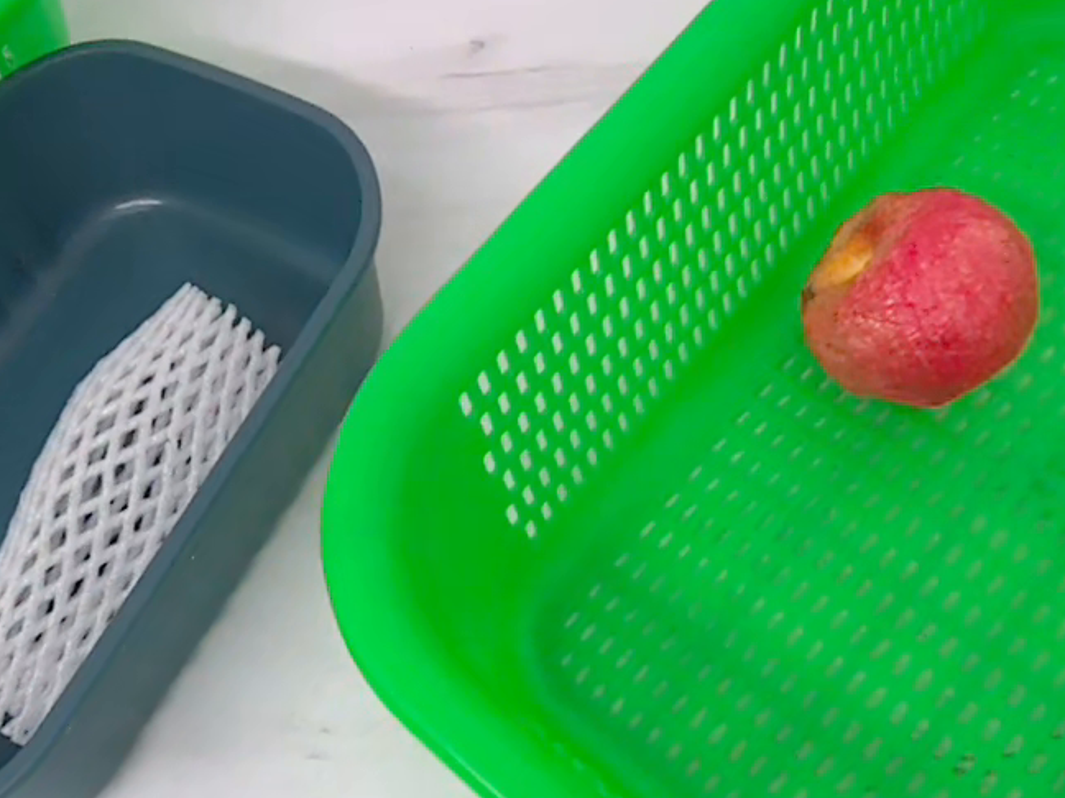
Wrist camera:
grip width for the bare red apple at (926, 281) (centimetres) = 6
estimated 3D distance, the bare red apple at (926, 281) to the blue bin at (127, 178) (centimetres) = 28
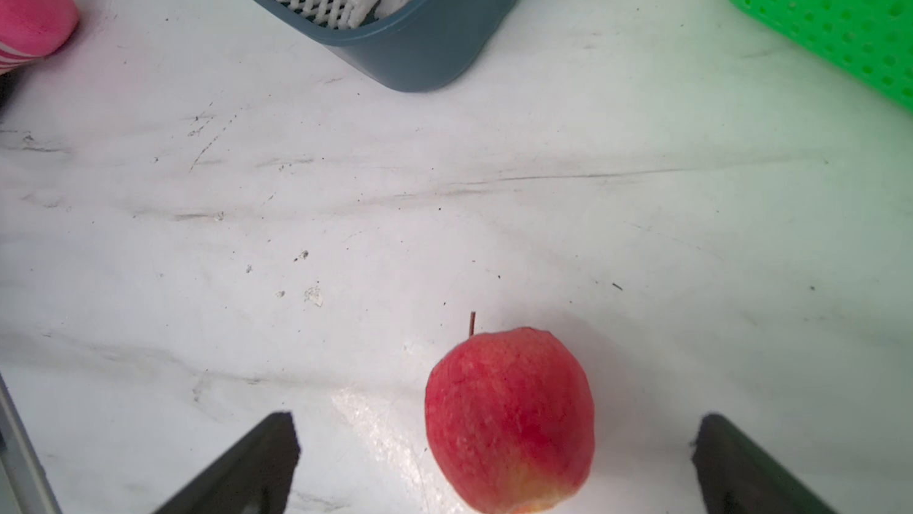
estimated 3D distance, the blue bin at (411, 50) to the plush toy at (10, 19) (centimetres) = 40
